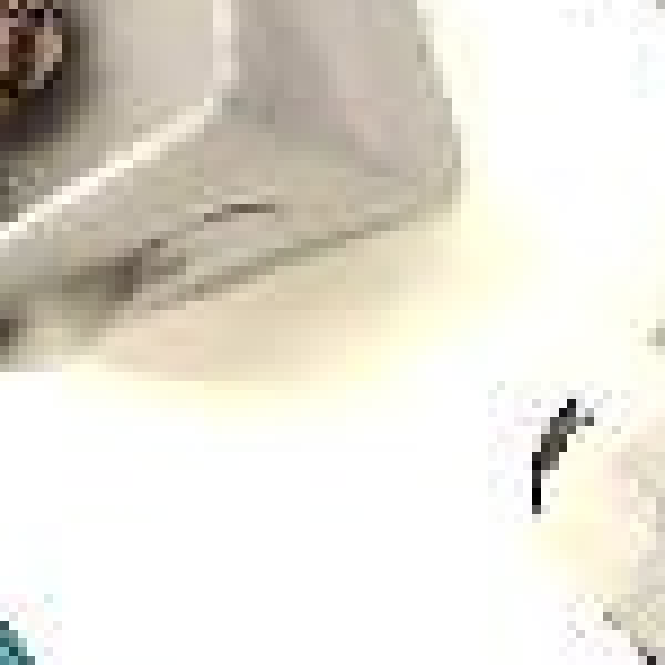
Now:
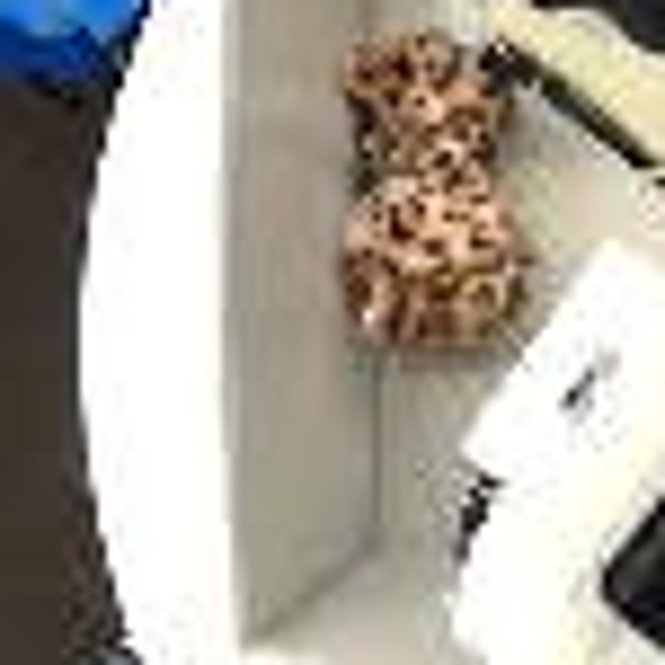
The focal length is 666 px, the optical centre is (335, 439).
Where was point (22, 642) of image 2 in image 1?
hidden
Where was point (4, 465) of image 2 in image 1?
hidden
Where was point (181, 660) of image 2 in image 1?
out of view
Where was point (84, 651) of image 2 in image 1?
hidden
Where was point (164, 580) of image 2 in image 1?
out of view
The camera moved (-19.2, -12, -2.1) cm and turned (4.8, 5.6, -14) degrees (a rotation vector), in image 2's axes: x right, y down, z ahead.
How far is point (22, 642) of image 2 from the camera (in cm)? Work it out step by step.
Same point in image 1: hidden, so can't triangulate
Depth by eye ≈ 159.1 cm
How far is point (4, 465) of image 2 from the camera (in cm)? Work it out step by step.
Same point in image 1: hidden, so can't triangulate
Depth by eye ≈ 157.8 cm
